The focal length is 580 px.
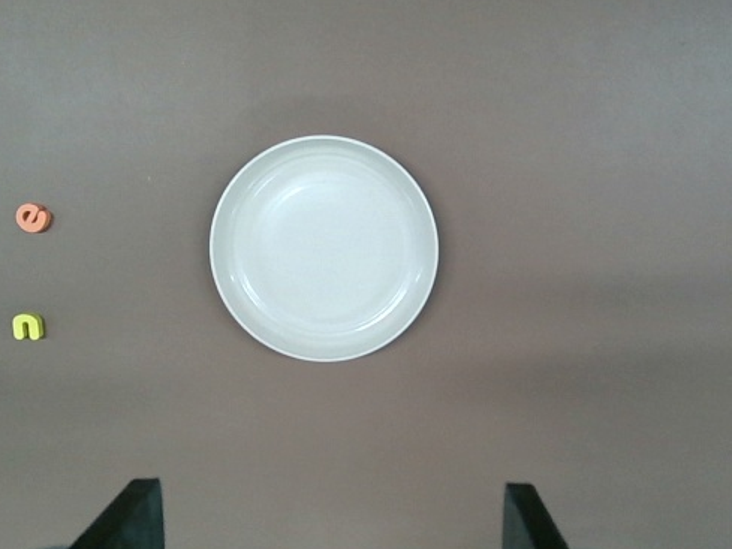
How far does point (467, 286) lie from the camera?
0.54 m

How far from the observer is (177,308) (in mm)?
541

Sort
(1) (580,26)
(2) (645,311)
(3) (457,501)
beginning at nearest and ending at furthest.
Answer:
(1) (580,26) < (2) (645,311) < (3) (457,501)

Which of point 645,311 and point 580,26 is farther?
point 645,311

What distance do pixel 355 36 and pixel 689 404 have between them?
1.534ft

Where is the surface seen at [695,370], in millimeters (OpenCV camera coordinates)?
(319, 93, 549)

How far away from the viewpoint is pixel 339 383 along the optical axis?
1.814 ft

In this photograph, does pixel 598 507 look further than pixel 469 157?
Yes

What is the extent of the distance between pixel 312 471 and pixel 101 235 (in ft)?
0.98

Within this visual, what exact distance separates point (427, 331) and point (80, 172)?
0.34 metres

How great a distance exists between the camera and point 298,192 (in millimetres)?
516

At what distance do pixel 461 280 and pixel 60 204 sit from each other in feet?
1.21

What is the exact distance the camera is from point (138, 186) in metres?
0.52

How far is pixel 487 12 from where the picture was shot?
19.37 inches

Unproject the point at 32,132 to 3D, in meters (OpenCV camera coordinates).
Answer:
(-0.292, -0.125, 0.511)

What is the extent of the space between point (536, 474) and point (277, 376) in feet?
0.90

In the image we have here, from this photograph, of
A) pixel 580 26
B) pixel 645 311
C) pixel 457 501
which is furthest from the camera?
pixel 457 501

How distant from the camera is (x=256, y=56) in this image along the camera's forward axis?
0.50 meters

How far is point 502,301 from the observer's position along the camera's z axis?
0.54m

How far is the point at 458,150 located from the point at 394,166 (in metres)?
0.06

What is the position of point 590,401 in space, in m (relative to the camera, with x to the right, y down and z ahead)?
(0.218, 0.124, 0.555)

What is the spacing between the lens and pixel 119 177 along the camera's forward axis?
0.52m
